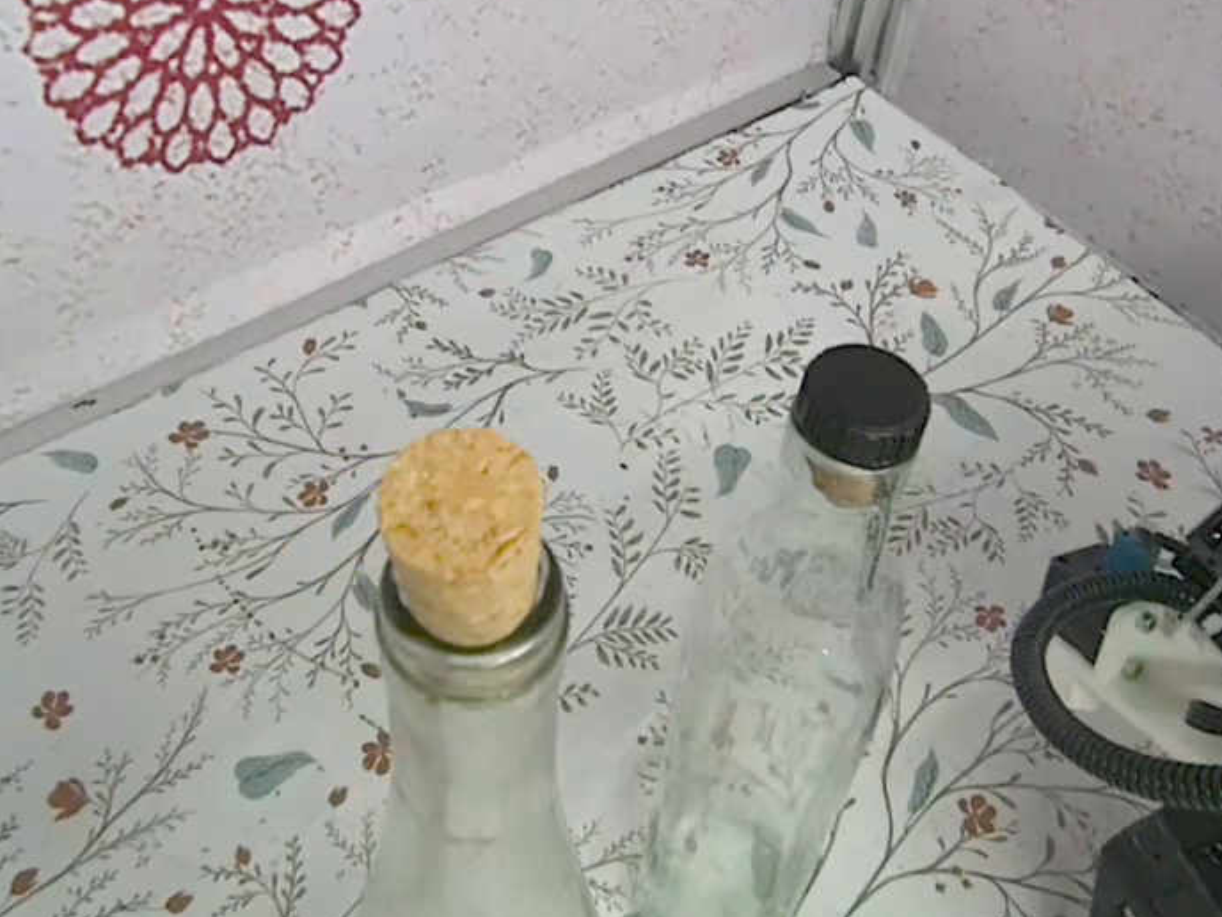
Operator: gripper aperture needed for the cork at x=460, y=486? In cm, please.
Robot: Something like 2.0 centimetres.
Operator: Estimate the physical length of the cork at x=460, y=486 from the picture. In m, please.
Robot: 0.028 metres.
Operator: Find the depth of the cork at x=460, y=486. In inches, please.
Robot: About 6.1 inches from the camera.
